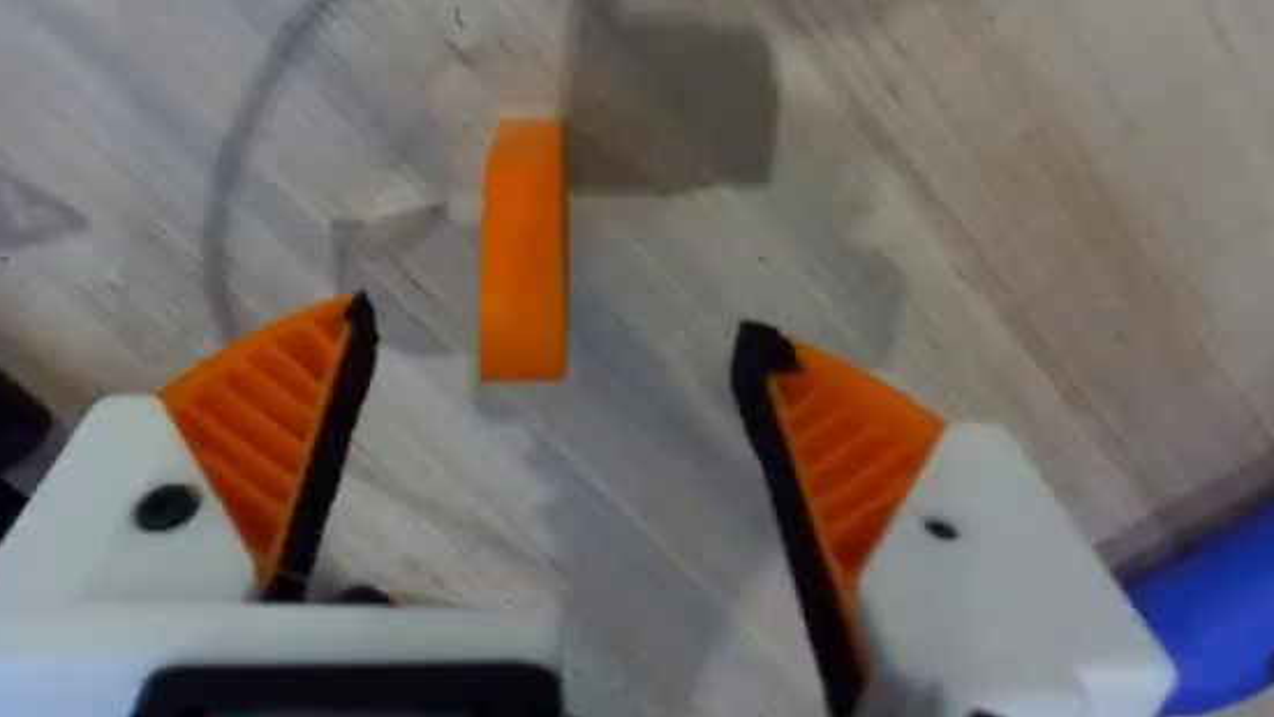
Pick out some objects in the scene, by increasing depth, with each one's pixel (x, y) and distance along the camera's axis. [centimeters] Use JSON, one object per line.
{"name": "black plastic part", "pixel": [350, 387], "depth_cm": 15.9}
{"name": "orange rectangular block", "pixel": [523, 241], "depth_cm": 19.3}

